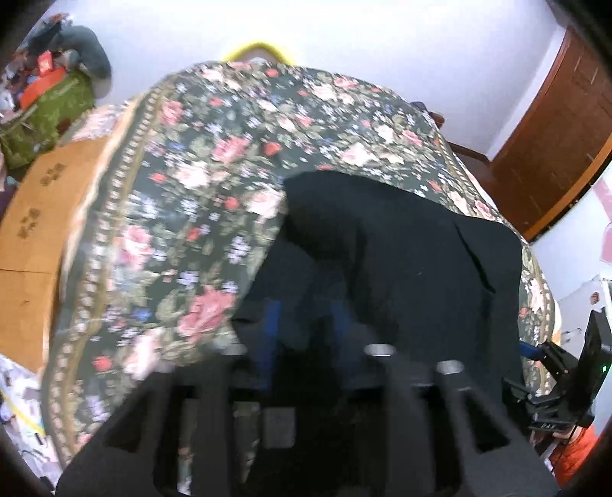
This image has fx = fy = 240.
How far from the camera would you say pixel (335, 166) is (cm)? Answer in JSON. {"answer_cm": 32.5}
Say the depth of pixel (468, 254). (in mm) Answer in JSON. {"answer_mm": 179}
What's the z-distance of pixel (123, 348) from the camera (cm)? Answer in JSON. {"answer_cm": 15.8}
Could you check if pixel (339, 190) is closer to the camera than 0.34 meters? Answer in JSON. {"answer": true}
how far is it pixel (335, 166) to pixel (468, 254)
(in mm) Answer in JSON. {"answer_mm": 218}
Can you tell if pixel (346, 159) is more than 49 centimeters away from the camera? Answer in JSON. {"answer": false}
